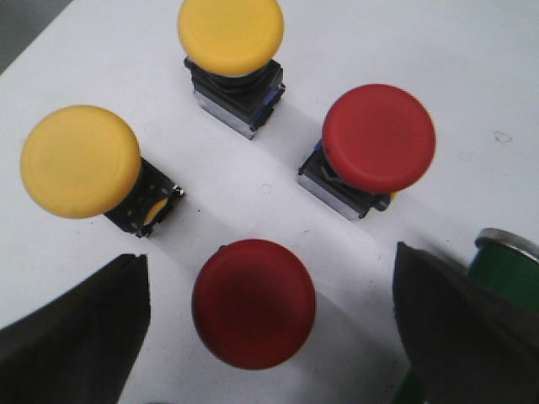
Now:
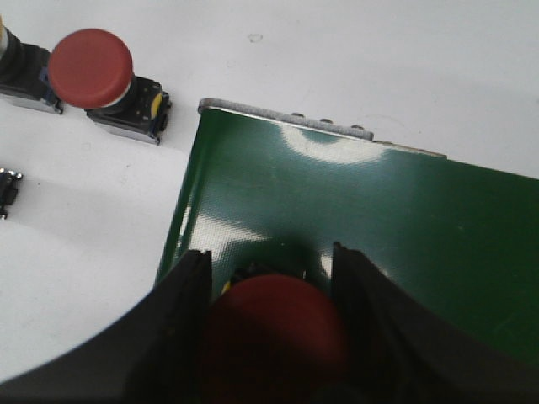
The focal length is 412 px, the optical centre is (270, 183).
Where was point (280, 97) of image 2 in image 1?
[513, 220]
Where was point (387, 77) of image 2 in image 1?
out of view
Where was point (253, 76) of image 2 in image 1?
[487, 181]
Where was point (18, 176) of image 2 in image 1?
[180, 193]
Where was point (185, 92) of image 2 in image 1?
hidden
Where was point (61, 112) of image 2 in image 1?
[251, 137]
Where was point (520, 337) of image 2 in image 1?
out of view
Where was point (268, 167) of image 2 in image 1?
out of view
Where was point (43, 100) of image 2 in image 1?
[251, 124]
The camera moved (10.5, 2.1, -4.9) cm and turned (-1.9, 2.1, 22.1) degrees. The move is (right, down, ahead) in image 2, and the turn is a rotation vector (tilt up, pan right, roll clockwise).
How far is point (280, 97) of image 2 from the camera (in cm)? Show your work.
In image 1: (513, 220)
Lens distortion: small
Without the rotation = (513, 220) rotated by (1.9, -2.1, -22.1) degrees = (487, 117)
Disparity in x = 487 - 280 = 207 px
Pixels from centre = 487 - 270 = 217 px
Depth = (focal length * move right - pixels from centre * move ahead) / disparity = (412 * 10.5 - 217 * (-4.9)) / 207 = (4326 - (-1063.3)) / 207 = 5389.3 / 207 = 26.0 cm
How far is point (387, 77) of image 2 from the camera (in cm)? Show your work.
In image 1: out of view, so can't triangulate
Estimated depth ≈ 26.3 cm
